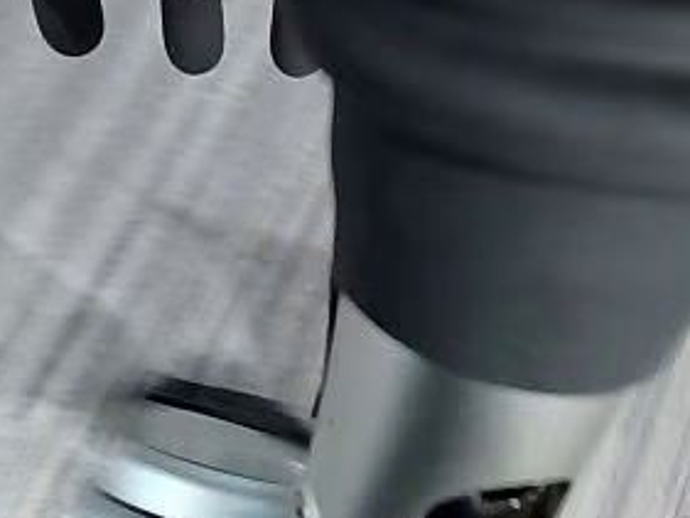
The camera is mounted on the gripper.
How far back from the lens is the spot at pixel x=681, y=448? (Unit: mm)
Maybe 716 mm.
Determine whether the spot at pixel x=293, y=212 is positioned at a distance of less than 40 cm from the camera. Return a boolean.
false
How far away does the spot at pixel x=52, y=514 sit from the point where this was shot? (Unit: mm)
536 mm.
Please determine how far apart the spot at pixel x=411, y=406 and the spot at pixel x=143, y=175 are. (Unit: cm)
Approximately 51.7 cm.
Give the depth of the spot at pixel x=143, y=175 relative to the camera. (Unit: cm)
That's 57.7 cm.
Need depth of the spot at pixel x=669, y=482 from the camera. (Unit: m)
0.706 m from the camera.
